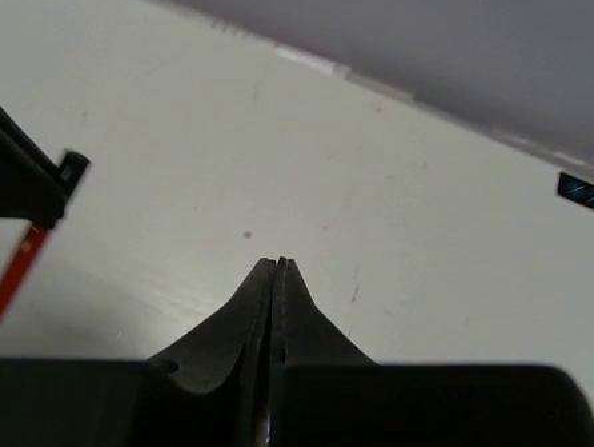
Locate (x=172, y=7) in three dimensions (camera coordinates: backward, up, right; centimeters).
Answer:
(-60.6, 25.3, -14.6)

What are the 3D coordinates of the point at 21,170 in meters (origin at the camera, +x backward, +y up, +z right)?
(-0.228, 0.023, -0.121)

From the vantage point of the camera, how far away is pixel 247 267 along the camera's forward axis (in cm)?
47.1

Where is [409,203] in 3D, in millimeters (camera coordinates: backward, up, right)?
(-521, 20, 112)

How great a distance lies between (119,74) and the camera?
547mm

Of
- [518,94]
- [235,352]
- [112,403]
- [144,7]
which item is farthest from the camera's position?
[144,7]

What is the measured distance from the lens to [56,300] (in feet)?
1.436

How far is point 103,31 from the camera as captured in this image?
1.871 ft

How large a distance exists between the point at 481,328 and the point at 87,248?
36.0cm

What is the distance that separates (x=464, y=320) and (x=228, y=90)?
33.2cm

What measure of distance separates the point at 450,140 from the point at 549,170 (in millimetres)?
113

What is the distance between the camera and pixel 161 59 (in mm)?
562

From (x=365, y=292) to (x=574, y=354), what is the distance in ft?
0.655

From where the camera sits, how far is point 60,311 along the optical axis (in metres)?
0.434

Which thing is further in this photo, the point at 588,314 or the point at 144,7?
the point at 144,7

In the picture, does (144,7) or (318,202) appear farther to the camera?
(144,7)

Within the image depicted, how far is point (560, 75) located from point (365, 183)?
21.7 centimetres

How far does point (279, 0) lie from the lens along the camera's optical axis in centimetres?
55.5

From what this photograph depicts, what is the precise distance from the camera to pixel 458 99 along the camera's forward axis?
57.9 centimetres

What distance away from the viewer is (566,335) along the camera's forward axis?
1.579ft

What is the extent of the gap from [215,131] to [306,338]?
18.16 inches

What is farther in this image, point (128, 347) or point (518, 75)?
point (518, 75)

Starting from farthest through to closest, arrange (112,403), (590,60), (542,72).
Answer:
1. (542,72)
2. (590,60)
3. (112,403)
